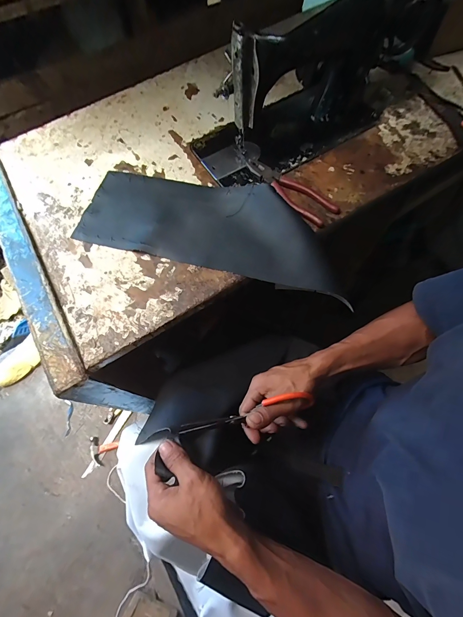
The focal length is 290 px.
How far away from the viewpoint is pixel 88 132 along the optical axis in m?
0.625

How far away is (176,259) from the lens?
0.496m

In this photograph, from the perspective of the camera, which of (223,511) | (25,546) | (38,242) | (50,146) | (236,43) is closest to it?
(223,511)

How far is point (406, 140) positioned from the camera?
1.912 feet

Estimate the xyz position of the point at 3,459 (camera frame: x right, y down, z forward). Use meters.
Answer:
(-0.805, 0.531, 1.022)

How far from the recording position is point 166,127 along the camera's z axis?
0.616m

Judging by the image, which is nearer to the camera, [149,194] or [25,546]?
[149,194]

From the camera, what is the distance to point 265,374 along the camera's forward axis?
0.401 metres

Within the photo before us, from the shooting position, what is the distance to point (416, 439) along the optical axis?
29.1 cm

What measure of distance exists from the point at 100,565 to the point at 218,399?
2.915ft

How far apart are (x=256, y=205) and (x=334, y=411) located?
38.0 cm

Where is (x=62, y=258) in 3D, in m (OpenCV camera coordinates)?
(-0.294, -0.086, 0.505)

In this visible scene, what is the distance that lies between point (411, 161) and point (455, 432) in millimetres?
529

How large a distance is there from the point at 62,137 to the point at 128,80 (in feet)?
1.102

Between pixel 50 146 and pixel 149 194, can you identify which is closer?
pixel 149 194

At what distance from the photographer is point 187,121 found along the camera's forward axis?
0.625 m

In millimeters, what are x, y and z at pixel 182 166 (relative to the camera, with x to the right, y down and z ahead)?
(-96, -281, 575)

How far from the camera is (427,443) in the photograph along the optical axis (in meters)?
0.273

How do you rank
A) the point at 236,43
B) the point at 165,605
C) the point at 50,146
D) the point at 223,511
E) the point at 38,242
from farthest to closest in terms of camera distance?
the point at 165,605
the point at 50,146
the point at 38,242
the point at 236,43
the point at 223,511

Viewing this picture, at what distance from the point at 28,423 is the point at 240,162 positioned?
1.139 m

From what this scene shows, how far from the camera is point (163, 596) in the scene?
0.863 meters

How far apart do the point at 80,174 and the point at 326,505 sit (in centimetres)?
73.8

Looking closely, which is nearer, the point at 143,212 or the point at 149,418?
the point at 149,418
